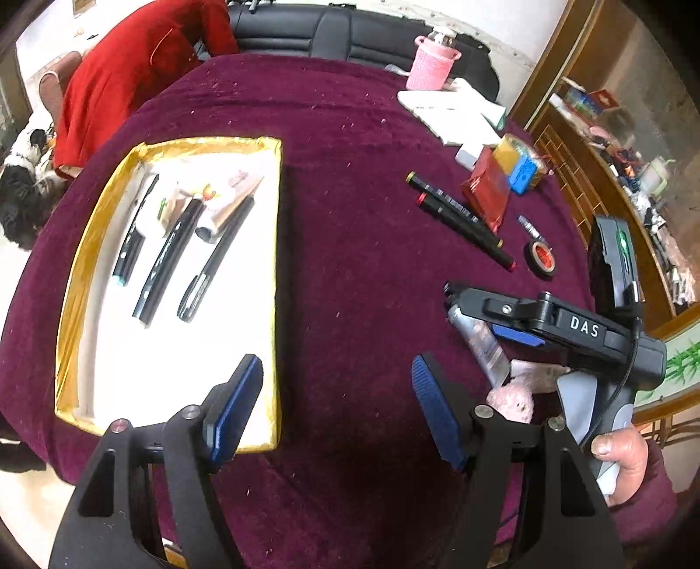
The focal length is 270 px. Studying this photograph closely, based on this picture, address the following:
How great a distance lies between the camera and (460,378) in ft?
0.698

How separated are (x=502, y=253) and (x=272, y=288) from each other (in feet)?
0.856

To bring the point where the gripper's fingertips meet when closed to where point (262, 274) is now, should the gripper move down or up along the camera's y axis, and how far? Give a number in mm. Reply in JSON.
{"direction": "up", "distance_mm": 46}

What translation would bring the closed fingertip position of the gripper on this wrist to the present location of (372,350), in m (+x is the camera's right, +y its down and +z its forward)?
(0.027, 0.016, 0.082)

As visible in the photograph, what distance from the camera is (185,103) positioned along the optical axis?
326 millimetres

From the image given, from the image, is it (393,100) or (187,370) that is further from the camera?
(393,100)

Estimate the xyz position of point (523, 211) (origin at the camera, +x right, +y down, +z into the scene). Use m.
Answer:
(0.296, -0.122, 0.344)

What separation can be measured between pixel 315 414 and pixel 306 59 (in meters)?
0.712

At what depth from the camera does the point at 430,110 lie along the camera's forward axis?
0.406 metres

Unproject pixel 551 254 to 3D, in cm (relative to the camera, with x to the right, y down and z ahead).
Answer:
(30.7, -4.8, 29.6)

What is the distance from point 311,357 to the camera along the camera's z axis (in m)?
0.202

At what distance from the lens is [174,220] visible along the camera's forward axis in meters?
0.223

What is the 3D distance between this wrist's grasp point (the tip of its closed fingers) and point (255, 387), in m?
0.046

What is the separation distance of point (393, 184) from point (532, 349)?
9.97 inches

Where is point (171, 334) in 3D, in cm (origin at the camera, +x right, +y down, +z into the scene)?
(-13.3, 3.7, 18.3)

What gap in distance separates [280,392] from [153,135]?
39.2 centimetres

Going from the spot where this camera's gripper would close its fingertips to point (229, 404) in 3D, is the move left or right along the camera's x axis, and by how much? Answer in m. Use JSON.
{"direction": "left", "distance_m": 0.035}

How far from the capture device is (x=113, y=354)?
6.35 inches

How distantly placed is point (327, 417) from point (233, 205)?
0.664ft

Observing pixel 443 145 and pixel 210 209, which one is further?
pixel 443 145

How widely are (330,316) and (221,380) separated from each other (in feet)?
0.331

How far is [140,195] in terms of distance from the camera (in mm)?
229

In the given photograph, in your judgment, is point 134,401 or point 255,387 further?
point 134,401

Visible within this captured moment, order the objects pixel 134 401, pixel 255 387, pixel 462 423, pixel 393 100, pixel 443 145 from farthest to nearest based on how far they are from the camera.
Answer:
pixel 393 100
pixel 443 145
pixel 134 401
pixel 255 387
pixel 462 423

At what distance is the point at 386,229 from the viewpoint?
10.59 inches

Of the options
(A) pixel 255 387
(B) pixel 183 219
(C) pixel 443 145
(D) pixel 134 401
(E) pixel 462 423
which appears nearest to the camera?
(E) pixel 462 423

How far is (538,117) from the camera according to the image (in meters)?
0.910
